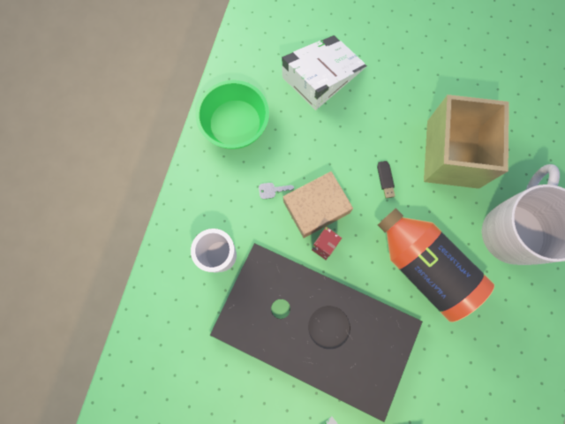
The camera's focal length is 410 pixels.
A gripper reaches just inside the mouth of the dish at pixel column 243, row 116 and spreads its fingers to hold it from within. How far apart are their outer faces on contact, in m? 0.08
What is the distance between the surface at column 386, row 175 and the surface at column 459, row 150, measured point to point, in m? 0.10
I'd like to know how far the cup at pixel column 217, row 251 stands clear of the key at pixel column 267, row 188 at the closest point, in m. 0.07
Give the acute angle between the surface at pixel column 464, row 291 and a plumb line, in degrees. 79
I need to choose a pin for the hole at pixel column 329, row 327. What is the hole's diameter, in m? 0.05
